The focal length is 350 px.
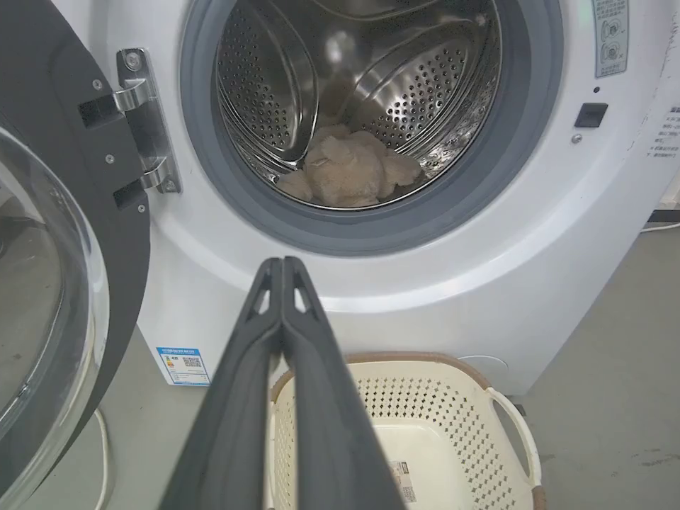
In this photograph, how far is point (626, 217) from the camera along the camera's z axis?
1.258 feet

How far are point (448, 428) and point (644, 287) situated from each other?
64.6cm

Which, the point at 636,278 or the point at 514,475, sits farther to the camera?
the point at 636,278

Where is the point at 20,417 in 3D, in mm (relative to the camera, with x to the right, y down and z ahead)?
(-244, 127, 230)

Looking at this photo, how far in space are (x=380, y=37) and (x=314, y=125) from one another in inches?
7.55

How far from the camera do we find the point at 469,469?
51.4 centimetres

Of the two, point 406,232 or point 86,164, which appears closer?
point 86,164

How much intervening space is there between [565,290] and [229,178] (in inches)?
16.47

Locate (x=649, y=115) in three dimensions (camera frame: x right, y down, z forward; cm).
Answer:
(26.6, -12.0, 31.7)

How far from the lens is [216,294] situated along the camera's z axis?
0.436m

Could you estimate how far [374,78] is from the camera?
2.134 feet

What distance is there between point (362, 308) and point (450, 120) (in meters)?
0.443

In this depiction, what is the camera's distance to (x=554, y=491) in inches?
20.87

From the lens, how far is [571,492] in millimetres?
531

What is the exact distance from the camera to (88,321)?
21.1cm

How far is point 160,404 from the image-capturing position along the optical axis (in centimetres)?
57.8

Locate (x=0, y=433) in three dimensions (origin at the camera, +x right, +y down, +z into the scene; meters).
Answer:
(-0.257, 0.138, 0.223)

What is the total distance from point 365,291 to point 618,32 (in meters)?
0.346

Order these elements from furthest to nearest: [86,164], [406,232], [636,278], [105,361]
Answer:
1. [636,278]
2. [406,232]
3. [105,361]
4. [86,164]

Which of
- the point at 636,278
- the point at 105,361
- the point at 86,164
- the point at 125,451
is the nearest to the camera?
the point at 86,164

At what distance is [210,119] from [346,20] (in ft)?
1.327

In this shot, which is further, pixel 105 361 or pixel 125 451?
pixel 125 451

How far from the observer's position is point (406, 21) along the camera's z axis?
0.595 m
